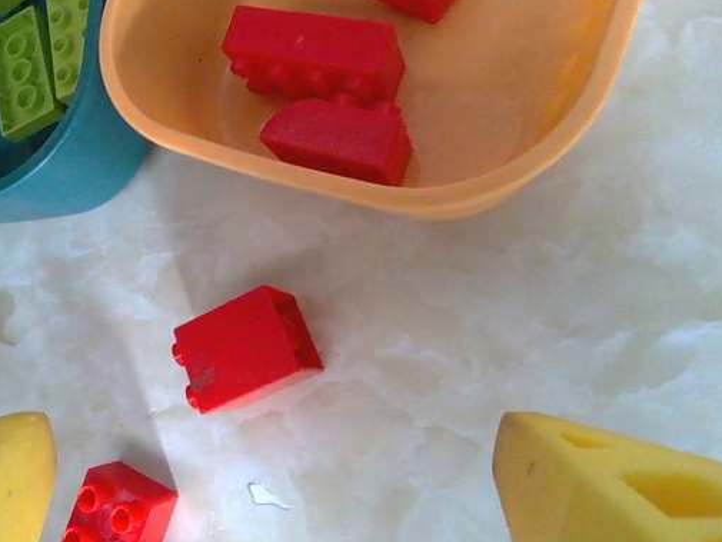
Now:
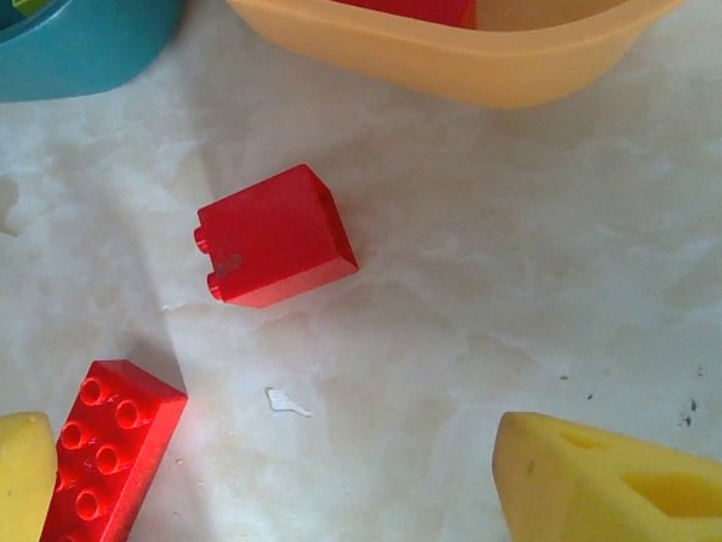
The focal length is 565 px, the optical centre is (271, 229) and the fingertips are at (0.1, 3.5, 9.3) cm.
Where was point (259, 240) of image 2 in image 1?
[229, 356]
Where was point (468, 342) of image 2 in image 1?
[424, 433]
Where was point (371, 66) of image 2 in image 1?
[318, 194]
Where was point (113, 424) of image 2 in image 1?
[109, 529]
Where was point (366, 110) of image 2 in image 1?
[322, 221]
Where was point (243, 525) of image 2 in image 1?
out of view
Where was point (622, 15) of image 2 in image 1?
[517, 169]
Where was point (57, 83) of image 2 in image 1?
[47, 208]
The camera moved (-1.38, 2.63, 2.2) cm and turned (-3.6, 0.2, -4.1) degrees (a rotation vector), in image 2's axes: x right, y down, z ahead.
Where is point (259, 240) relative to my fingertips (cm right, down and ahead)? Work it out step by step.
Same point in image 1: (229, 356)
Lens distortion: small
With the camera's turn undone = (229, 356) rotated by (3.6, -0.2, 4.1) degrees = (220, 316)
Disparity in y = 316 - 240 = 76 px
Pixels from centre = 316 - 229 = 87 px
Depth = (focal length * move down - pixels from centre * move ahead) / disparity = (565 * 2.63 - 87 * 2.2) / 76 = (1485.95 - 191.4) / 76 = 1294.55 / 76 = 17.0 cm
Right of the camera = (x - centre x) * depth / focal length = (259 - 271) * 17.0 / 565 = -0.4 cm
Down from the camera = (y - centre y) * depth / focal length = (240 - 229) * 17.0 / 565 = 0.3 cm
From the fingertips = (right, down, depth) - fingertips = (-0.4, 0.3, 17.0) - (0.1, 3.5, 9.3) = (-0.5, -3.2, 7.7) cm
Between the fingers? no
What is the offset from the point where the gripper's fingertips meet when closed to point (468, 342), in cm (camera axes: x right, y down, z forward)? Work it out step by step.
Same point in image 1: (424, 433)
Lens distortion: small
With the camera's turn undone = (424, 433) rotated by (3.6, -0.2, 4.1) degrees = (405, 404)
Disparity in x = 405 - 468 = -63 px
Pixels from centre = 405 - 271 = 134 px
Depth = (focal length * move right - pixels from centre * move ahead) / disparity = (565 * (-1.38) - 134 * 2.2) / (-63) = (-779.7 - 294.8) / (-63) = -1074.5 / (-63) = 17.1 cm
Right of the camera = (x - centre x) * depth / focal length = (468 - 271) * 17.1 / 565 = 6.0 cm
Down from the camera = (y - centre y) * depth / focal length = (342 - 229) * 17.1 / 565 = 3.4 cm
From the fingertips = (right, down, depth) - fingertips = (6.0, 3.4, 17.1) - (0.1, 3.5, 9.3) = (5.9, -0.1, 7.8) cm
Between the fingers? no
